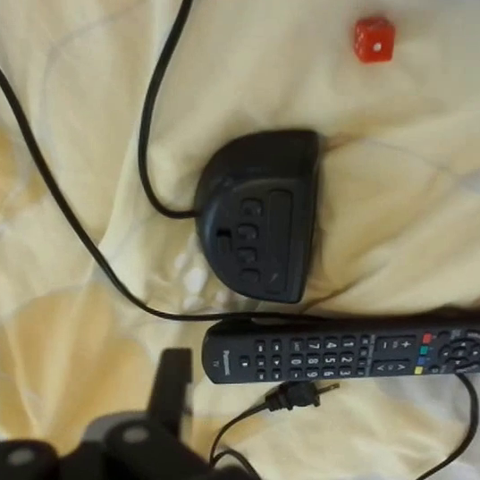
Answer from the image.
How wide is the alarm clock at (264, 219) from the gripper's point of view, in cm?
6.8 cm, roughly.
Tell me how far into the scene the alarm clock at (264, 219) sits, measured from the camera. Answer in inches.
Looks like 13.8 in.
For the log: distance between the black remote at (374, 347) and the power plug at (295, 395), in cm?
approx 7.3 cm
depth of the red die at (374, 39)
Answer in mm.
Estimated at 307 mm.
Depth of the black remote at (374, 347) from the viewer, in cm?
Close to 40.5 cm.
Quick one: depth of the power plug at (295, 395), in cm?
45.0 cm.
